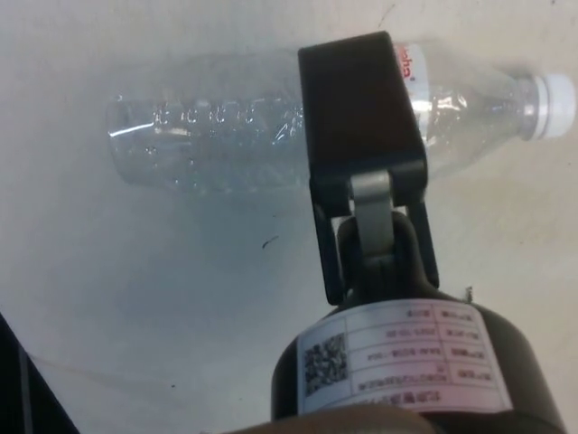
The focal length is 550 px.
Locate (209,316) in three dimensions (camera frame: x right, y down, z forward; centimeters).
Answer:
(-6.5, 7.1, 43.9)

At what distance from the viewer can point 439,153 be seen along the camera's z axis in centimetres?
25.7

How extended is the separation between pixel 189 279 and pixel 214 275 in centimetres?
2.0

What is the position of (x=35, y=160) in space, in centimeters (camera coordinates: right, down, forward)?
(-15.6, -4.0, 34.0)

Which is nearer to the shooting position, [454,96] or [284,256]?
[454,96]

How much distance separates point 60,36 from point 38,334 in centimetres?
27.5

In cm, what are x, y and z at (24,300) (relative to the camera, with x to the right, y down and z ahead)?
(-20.7, 5.8, 43.2)

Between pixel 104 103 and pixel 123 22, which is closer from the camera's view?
pixel 123 22

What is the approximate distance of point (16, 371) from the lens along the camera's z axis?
0.506 meters

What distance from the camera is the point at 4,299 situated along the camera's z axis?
43.2 centimetres

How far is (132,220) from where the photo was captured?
0.371m

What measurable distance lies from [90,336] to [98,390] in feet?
0.276

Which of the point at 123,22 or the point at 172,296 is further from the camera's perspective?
the point at 172,296

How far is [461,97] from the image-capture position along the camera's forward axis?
0.818 ft

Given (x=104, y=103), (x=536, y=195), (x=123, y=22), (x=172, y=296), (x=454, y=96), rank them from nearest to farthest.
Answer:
(x=454, y=96), (x=123, y=22), (x=104, y=103), (x=536, y=195), (x=172, y=296)

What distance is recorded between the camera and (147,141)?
0.322 m

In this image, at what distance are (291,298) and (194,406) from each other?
0.189 meters

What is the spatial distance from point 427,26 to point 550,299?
0.240m

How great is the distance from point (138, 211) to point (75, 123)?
0.071m

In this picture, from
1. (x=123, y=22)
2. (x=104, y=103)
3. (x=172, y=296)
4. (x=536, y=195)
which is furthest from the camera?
(x=172, y=296)

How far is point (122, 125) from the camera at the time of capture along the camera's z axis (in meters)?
0.318

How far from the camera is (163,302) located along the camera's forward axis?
1.409 feet

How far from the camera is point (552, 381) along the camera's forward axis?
0.483m
